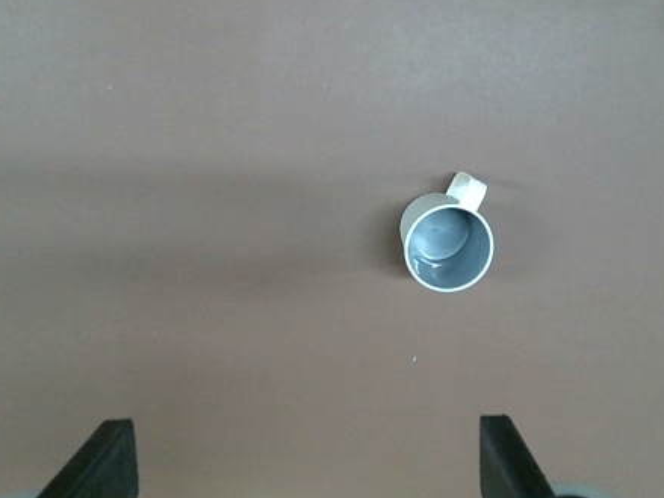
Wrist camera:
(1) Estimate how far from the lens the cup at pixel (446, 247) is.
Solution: Maybe 62.8 cm.
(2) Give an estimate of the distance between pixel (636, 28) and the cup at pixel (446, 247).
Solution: Approximately 29.2 cm.
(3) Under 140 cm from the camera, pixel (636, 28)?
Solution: Yes
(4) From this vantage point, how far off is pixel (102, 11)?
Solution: Close to 58.4 cm.
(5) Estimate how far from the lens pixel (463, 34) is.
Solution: Roughly 57.3 cm from the viewpoint.
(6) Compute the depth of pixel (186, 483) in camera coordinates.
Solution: 71.8 cm, roughly.
